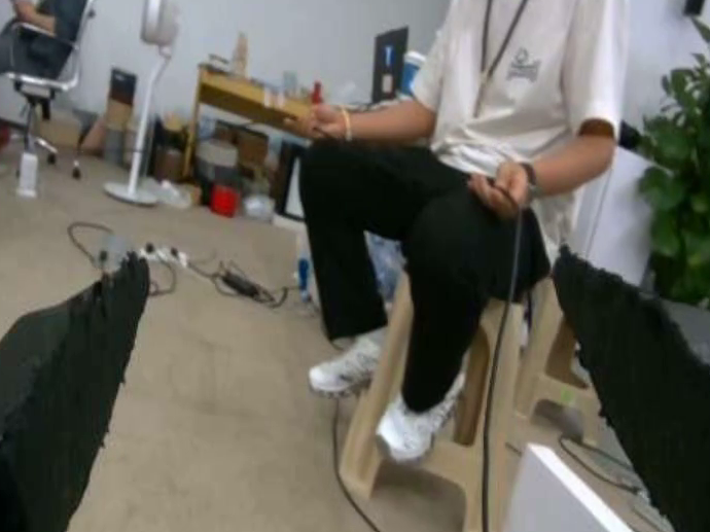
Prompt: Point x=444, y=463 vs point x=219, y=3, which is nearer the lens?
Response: Point x=444, y=463.

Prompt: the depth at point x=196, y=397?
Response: 132 centimetres.

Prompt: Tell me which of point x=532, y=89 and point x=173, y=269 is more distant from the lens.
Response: Point x=173, y=269.

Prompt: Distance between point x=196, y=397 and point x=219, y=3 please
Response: 378 centimetres.

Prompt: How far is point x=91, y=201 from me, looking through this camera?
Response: 276 centimetres.

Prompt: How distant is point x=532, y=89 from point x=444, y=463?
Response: 66 centimetres.

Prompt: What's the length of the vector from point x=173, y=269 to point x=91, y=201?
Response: 95 centimetres.

